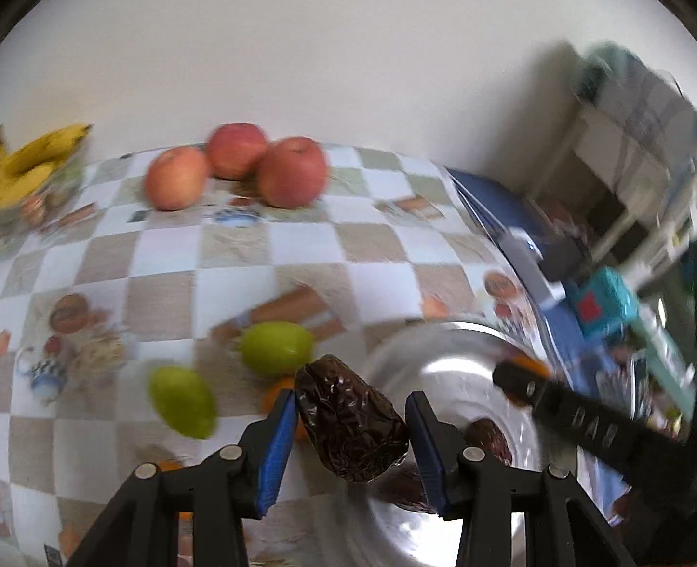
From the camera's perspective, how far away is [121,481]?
0.400 ft

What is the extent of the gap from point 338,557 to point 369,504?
0.04m

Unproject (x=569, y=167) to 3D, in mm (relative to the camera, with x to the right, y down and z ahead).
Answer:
(494, -282, 498)

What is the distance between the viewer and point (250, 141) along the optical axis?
305 mm

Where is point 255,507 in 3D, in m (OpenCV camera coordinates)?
(-0.024, 0.057, 0.058)

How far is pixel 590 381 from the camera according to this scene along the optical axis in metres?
0.28

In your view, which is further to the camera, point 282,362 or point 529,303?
point 529,303

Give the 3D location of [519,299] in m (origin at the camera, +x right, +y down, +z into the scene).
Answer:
(0.206, 0.015, 0.314)

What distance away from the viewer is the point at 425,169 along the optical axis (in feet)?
1.45

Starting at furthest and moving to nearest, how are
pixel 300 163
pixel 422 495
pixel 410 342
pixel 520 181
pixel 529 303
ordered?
pixel 520 181 → pixel 529 303 → pixel 300 163 → pixel 410 342 → pixel 422 495

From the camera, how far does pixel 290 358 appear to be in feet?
0.60

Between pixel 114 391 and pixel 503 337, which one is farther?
pixel 503 337

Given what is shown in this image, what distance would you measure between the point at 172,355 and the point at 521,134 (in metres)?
0.66

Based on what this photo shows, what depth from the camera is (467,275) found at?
0.31m

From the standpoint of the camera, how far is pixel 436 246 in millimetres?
326

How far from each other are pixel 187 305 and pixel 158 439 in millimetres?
108

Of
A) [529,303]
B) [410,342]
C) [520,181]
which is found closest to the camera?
[410,342]

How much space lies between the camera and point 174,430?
0.14 metres

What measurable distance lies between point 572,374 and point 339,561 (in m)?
0.32

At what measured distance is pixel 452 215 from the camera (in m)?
0.40

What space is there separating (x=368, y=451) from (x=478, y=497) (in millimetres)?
52

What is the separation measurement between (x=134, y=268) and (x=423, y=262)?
0.29 m
